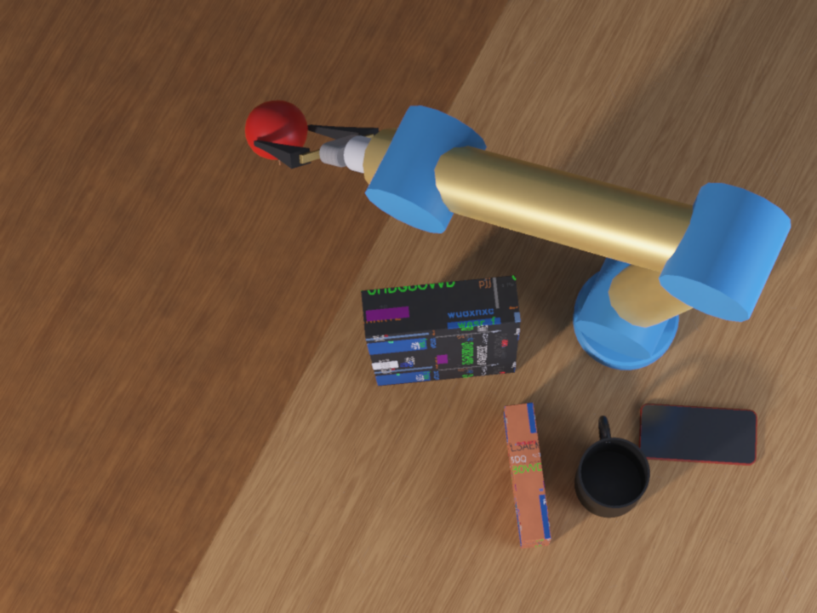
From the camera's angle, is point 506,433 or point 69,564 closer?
point 506,433

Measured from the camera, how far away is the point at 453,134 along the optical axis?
6.940 ft

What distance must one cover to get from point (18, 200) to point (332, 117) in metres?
0.619

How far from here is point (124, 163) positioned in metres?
3.443

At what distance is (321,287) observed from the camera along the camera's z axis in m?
3.372

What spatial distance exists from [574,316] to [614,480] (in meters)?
0.225

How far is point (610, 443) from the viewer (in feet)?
7.635

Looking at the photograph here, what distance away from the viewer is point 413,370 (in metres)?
2.345

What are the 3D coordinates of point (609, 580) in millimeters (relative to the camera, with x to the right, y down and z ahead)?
(263, 358, 2352)

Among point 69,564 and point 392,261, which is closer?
point 392,261

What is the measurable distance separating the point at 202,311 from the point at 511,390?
43.02 inches

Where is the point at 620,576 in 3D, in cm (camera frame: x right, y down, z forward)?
(27.8, 35.3, 235.2)

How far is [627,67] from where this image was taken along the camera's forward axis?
99.15 inches

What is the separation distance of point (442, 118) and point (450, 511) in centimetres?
55.8

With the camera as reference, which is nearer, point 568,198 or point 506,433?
point 568,198

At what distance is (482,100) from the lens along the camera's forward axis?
8.249 feet

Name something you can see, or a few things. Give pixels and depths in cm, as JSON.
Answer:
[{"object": "box", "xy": [527, 475], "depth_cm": 230.3}, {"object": "mug", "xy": [611, 475], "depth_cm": 238.0}]

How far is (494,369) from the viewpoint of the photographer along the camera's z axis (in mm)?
2384
